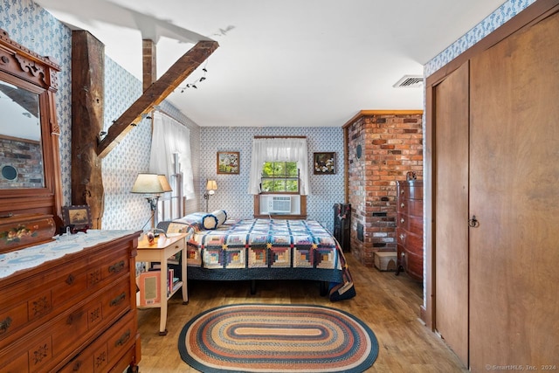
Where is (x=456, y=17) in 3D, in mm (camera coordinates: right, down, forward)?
(1166, -1118, 1570)

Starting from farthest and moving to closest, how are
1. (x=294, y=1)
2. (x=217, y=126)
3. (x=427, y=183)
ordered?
(x=217, y=126)
(x=427, y=183)
(x=294, y=1)

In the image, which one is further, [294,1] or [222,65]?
[222,65]

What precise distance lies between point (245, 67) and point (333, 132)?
118 inches

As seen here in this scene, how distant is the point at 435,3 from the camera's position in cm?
145

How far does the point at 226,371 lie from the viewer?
5.32 ft

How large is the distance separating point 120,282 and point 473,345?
2.30 m

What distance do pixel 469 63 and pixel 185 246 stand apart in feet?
9.36

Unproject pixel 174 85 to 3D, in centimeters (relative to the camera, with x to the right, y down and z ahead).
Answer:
(-87, -84, 197)

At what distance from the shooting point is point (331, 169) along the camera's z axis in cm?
488

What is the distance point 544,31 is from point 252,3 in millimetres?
1522

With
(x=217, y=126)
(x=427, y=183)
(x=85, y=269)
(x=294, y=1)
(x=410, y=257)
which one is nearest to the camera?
(x=85, y=269)

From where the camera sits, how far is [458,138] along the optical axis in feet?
5.72

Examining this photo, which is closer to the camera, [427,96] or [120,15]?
[120,15]

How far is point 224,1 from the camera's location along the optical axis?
4.64ft

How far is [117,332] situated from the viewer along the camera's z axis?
1381 mm

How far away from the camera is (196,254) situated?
267 centimetres

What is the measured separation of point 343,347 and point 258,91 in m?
2.73

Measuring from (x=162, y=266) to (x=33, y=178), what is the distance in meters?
1.07

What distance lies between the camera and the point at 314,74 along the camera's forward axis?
7.98 feet

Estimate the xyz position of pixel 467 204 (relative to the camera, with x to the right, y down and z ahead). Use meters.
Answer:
(1.30, 0.13, 1.65)

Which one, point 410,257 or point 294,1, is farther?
point 410,257

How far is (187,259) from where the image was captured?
8.86 feet
